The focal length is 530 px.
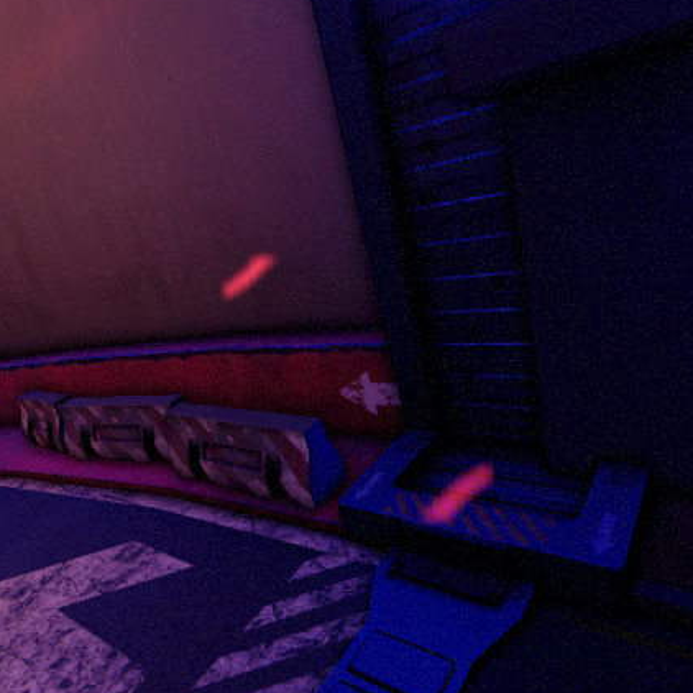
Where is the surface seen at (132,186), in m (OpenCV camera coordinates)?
(-3.22, -2.38, 7.95)

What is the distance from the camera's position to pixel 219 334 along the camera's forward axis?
27.4ft

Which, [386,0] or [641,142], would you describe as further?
[386,0]

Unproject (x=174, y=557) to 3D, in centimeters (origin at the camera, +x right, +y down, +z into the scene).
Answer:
(-186, 230, 556)

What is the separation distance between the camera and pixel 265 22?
5.95 metres

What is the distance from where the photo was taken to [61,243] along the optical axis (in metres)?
9.16

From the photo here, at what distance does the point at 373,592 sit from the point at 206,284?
536cm

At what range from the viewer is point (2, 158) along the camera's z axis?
8.95m

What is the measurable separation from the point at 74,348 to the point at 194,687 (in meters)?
7.87

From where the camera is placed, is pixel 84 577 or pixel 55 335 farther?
pixel 55 335

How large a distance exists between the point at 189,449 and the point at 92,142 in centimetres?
489

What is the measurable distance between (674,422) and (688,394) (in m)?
0.28

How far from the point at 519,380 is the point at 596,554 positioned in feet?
6.36

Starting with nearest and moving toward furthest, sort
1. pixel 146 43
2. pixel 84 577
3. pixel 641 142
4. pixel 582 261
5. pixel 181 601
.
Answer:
pixel 641 142 < pixel 582 261 < pixel 181 601 < pixel 84 577 < pixel 146 43

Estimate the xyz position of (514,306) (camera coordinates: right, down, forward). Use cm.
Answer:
(159, -37, 504)

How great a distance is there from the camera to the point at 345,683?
11.9 feet

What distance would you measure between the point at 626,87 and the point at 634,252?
1.12m

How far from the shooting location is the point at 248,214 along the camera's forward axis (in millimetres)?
7142

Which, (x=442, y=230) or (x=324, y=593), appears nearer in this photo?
(x=324, y=593)

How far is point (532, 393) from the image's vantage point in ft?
17.3

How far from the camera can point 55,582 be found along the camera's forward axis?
5.64 m

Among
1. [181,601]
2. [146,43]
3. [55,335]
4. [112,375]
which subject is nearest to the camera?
[181,601]

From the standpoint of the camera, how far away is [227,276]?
7820 mm
